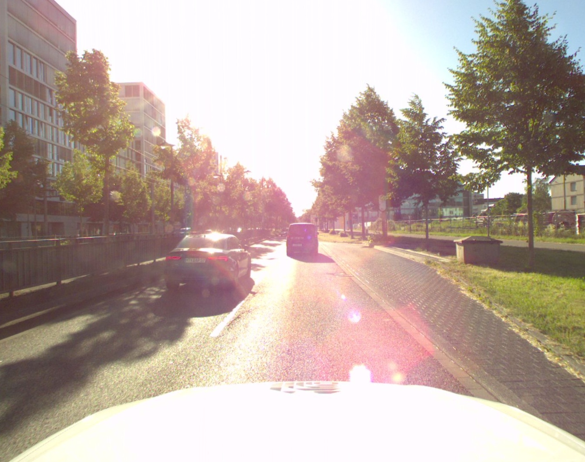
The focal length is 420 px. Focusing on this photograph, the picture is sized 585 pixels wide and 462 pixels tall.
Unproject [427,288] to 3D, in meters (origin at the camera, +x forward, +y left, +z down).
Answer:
(9.80, -3.17, 1.32)

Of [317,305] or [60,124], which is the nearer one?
[317,305]

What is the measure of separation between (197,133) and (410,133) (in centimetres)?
1088

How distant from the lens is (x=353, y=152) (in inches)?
1168

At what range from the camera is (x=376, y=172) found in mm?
29596

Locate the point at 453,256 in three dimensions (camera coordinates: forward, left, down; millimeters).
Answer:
(16656, -6436, 1002)

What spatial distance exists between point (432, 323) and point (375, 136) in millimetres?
24974

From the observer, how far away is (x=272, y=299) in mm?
9010

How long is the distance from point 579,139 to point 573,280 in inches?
134

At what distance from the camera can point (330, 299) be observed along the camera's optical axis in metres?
8.94

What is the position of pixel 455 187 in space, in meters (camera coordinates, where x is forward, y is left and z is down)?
(21.12, -8.31, -2.22)

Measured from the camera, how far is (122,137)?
36.3 ft

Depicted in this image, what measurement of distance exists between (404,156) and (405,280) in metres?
11.1

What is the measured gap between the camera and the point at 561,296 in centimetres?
741

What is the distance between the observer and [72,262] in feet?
30.6

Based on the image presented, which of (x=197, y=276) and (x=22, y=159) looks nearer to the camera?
(x=197, y=276)

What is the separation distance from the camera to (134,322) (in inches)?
273

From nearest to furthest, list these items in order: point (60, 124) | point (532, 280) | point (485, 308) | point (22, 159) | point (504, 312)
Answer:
point (504, 312) → point (485, 308) → point (532, 280) → point (60, 124) → point (22, 159)

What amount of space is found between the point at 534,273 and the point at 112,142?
38.8 ft

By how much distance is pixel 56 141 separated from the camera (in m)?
69.1

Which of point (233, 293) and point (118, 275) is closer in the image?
point (233, 293)

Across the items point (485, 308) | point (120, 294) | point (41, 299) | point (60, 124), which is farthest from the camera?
point (60, 124)

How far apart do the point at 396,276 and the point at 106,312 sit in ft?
25.5
